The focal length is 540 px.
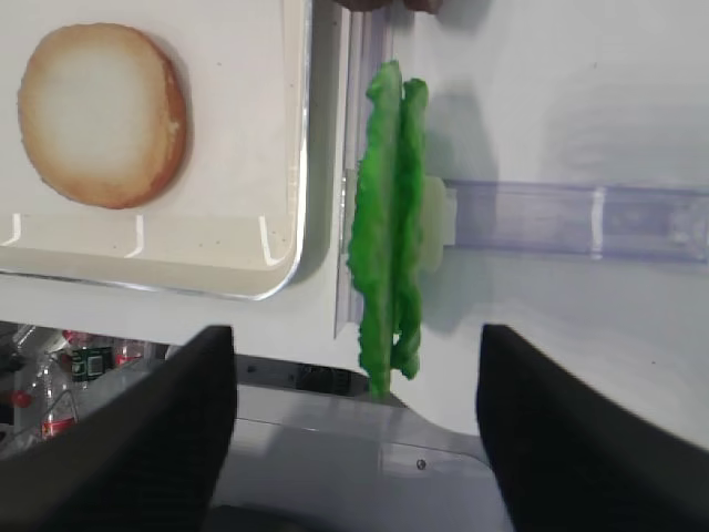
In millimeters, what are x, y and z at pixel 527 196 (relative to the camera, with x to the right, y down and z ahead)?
(82, -25, 260)

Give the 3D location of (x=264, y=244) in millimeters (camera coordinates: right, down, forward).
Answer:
(-50, -3, 290)

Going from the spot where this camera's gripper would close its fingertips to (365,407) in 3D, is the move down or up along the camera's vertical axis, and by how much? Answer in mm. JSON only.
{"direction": "down", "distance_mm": 132}

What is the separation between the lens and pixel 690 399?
0.255 metres

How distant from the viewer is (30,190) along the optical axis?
318 mm

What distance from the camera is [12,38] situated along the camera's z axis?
309 mm

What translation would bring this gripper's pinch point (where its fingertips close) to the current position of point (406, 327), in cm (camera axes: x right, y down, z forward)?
(1.6, 0.1, 5.5)

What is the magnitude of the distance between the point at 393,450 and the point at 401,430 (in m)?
0.022

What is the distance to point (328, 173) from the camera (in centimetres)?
28.1

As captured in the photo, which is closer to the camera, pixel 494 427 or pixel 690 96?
pixel 494 427

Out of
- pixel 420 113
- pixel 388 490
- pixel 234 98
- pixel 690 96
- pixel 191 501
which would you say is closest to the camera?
pixel 191 501

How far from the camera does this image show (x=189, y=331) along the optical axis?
309 millimetres

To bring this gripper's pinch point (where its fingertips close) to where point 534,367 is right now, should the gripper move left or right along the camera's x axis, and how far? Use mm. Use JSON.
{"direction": "right", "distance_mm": 32}

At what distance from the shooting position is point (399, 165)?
6.94 inches

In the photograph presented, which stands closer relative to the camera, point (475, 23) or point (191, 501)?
point (191, 501)

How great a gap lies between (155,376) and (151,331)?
0.237m

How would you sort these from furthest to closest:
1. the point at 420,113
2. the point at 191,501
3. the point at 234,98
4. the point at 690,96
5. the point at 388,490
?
the point at 388,490 → the point at 234,98 → the point at 690,96 → the point at 420,113 → the point at 191,501

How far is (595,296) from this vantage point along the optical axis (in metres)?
0.259

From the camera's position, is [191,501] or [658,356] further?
[658,356]

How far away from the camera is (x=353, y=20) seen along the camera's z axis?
270 mm

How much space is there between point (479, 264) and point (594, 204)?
0.060 meters

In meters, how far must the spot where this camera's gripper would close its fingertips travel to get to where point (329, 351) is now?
0.172

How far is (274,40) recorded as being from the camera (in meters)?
0.278

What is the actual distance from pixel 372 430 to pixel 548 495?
477mm

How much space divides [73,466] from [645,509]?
0.212 feet

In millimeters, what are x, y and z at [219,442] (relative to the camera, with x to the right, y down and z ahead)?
(-28, 39, 110)

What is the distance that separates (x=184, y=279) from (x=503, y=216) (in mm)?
167
